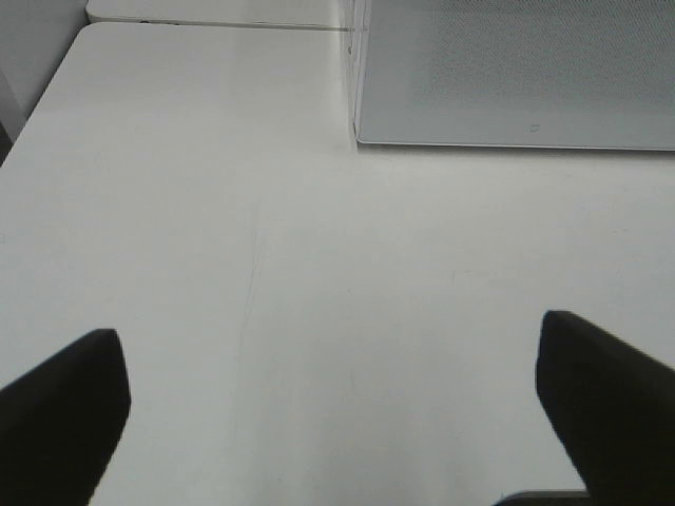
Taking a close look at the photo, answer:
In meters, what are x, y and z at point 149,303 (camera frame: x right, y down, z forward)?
(-0.148, 0.058, 0.414)

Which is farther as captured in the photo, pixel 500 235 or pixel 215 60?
pixel 215 60

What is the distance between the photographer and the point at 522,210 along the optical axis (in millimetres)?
493

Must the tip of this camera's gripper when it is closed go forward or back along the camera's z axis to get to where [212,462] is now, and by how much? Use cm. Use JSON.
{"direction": "forward", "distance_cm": 21.7}

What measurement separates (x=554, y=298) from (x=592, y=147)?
7.80 inches

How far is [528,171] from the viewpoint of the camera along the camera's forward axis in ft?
1.732

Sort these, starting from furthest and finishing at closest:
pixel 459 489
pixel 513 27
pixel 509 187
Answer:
pixel 509 187
pixel 513 27
pixel 459 489

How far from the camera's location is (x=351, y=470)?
1.106 ft

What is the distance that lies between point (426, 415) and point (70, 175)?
1.291 ft

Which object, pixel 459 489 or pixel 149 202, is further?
pixel 149 202

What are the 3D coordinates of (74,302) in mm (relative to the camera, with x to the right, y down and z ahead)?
(-205, 57, 412)

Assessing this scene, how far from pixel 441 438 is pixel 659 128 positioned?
0.386 metres

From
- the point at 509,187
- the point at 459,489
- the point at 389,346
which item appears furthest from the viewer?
the point at 509,187

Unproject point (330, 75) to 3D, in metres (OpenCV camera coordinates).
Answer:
(-0.006, -0.187, 0.630)

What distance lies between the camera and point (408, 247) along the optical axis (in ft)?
1.509

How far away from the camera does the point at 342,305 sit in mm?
419

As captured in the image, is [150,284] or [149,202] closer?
[150,284]

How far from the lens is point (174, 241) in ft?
1.495

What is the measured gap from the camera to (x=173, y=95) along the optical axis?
59.4cm

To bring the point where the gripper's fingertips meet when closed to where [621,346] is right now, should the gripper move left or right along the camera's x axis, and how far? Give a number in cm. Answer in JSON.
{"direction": "right", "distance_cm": 5.3}

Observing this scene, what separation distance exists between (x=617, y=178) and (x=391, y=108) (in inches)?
9.39

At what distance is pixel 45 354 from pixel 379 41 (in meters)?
0.359

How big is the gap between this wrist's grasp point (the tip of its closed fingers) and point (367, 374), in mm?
271

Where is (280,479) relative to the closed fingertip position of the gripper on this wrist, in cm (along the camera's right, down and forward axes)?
(-3.5, 12.6, 21.2)

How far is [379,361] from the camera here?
0.388m

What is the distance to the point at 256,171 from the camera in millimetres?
518

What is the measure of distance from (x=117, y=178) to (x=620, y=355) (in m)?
0.490
